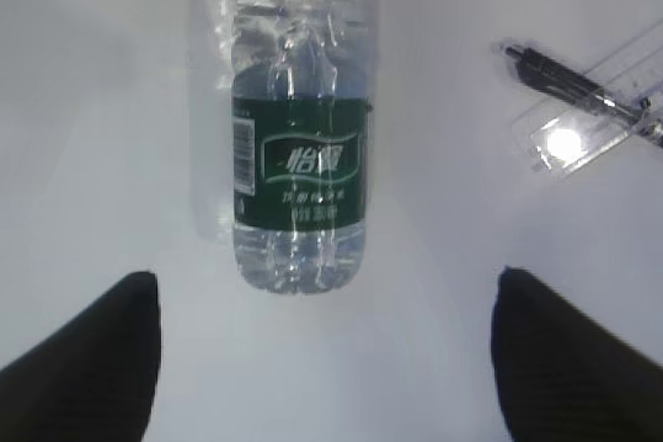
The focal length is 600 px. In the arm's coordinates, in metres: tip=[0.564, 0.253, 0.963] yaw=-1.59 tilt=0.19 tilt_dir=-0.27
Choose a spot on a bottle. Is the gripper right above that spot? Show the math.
Bottle: pixel (303, 21)
Spot straight below the gripper: (307, 176)
Offset right in the picture ≈ -0.002 m
Offset up in the picture ≈ 0.062 m
Picture right, in the arm's axes = (cos(yaw), sin(yaw)) = (cos(-1.59), sin(-1.59)) = (-0.019, -1.000)
Picture up, in the arm's axes = (-sin(yaw), cos(yaw)) = (1.000, -0.019)
Move = offset right · picture right + offset up · picture up = -0.002 · (-0.019, -1.000) + 0.062 · (1.000, -0.019) = (0.062, 0.001) m
Target = tip + move = (0.564, 0.253) + (0.062, 0.001) = (0.626, 0.254) m
Length of the move = √(0.062² + 0.001²) = 0.062 m
Lined up (within 0.02 m)? 0.062 ≥ 0.02, so no
